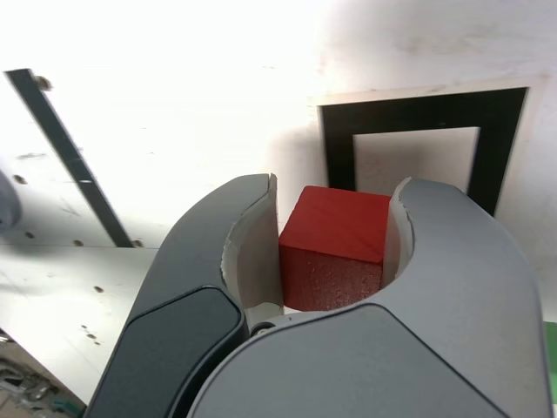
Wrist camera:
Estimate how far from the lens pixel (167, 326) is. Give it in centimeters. About 6.8 centimetres
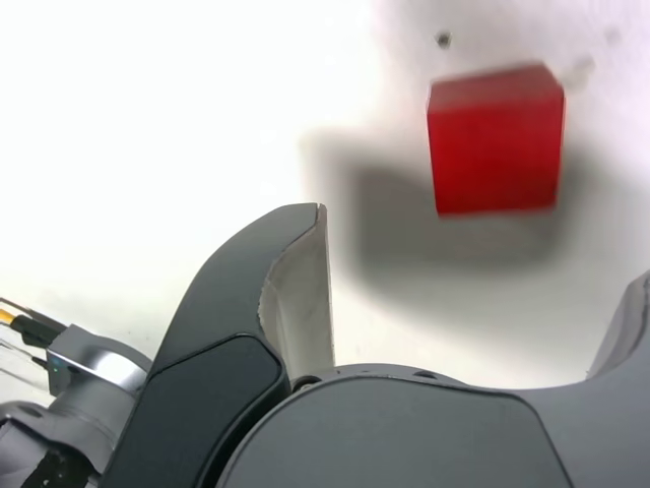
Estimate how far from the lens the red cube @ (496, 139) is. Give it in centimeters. About 12.6 centimetres
